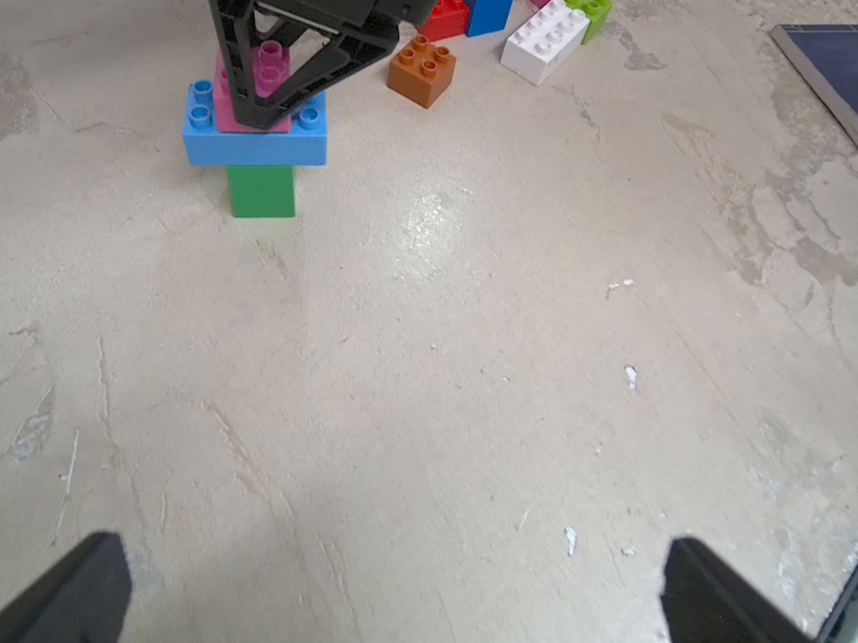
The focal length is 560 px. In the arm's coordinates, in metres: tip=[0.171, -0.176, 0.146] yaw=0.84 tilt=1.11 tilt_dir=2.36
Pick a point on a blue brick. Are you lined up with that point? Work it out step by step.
Blue brick: at (255, 147)
Where the gripper would land if it went straight down: (366, 630)
Gap right in the picture ≈ -0.059 m
Gap up in the picture ≈ 0.168 m
Picture right, in the arm's axes = (cos(yaw), sin(yaw)) = (cos(0.84), sin(0.84)) = (0.667, 0.745)
Picture up, in the arm's axes = (-sin(yaw), cos(yaw)) = (-0.745, 0.667)
Move = gap right · picture right + gap up · picture up = -0.059 · (0.667, 0.745) + 0.168 · (-0.745, 0.667) = (-0.165, 0.068) m
Goal = tip + move = (0.171, -0.176) + (-0.165, 0.068) = (0.006, -0.108) m
Length of the move = √((-0.165)² + 0.068²) = 0.178 m
Lined up (within 0.02 m)? 0.178 ≥ 0.02, so no
